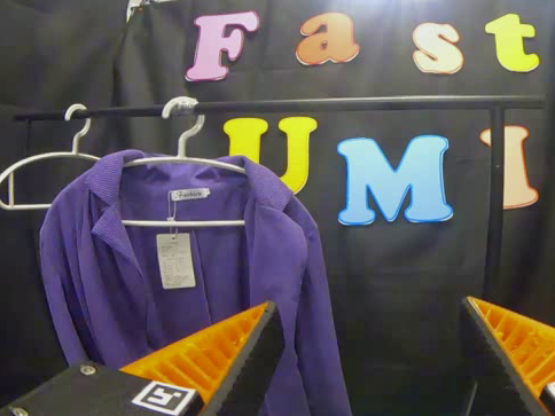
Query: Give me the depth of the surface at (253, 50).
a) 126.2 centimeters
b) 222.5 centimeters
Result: a) 126.2 centimeters
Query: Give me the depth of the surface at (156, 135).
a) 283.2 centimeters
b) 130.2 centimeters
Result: b) 130.2 centimeters
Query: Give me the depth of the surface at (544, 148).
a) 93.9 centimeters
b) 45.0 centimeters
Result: a) 93.9 centimeters
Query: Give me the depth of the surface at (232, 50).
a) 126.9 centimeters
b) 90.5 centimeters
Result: a) 126.9 centimeters
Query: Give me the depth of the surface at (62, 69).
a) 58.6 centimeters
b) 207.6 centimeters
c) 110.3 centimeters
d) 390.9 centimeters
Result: c) 110.3 centimeters
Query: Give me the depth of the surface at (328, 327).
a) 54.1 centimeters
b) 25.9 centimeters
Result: a) 54.1 centimeters
